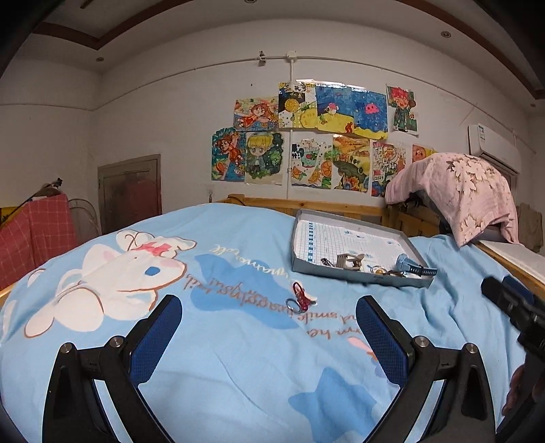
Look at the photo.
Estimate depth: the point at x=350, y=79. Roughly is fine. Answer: About 1.04 meters
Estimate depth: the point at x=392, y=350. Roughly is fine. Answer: About 0.06 meters
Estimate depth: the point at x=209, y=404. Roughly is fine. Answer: About 0.13 meters
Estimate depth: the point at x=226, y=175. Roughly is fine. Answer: About 1.37 meters
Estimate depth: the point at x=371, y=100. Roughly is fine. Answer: About 1.06 meters
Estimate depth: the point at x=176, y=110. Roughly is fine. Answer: About 1.29 meters
